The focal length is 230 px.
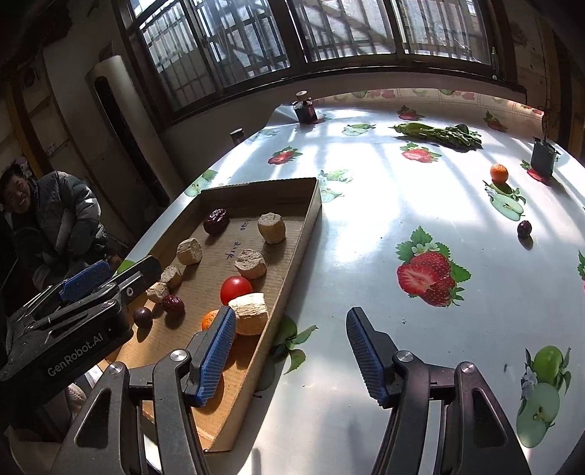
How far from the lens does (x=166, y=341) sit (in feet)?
0.637

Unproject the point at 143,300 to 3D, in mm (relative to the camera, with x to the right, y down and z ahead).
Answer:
(-194, 80, 244)

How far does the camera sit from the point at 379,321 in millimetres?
163

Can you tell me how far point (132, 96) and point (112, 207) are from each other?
3.023 ft

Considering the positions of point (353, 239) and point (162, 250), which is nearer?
point (353, 239)

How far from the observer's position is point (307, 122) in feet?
1.999

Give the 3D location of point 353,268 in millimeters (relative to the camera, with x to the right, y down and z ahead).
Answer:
(57, 29, 207)

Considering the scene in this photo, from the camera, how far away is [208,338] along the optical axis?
82mm

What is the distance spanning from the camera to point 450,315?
14.5 cm

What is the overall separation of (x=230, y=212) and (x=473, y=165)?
402 millimetres

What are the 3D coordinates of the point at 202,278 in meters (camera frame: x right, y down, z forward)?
(-0.103, 0.047, 0.247)

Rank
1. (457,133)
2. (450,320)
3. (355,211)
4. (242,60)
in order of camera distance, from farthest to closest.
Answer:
(242,60) → (457,133) → (355,211) → (450,320)

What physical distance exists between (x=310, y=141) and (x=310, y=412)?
0.487m

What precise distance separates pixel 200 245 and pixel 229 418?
0.769 feet

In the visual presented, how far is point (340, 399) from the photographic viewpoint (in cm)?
12.8

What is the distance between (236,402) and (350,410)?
0.077 meters

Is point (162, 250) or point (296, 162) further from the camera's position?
point (296, 162)

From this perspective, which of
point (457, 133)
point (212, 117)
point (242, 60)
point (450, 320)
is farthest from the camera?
point (212, 117)

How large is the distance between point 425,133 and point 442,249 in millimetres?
303

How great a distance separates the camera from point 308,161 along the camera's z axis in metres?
0.400

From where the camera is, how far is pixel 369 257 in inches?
8.34

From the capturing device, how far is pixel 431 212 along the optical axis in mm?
231
